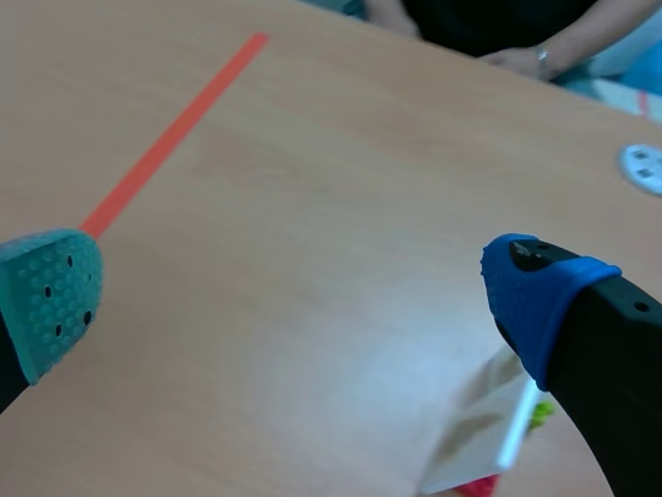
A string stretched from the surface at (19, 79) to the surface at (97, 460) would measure 392 mm.
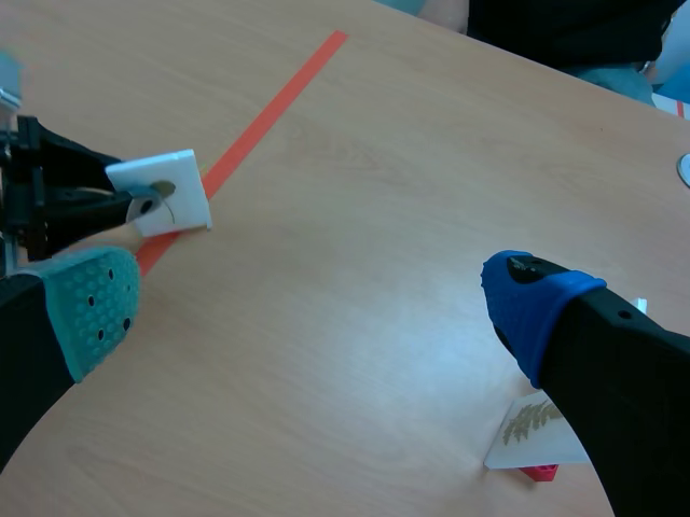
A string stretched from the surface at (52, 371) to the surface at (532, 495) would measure 322 mm.
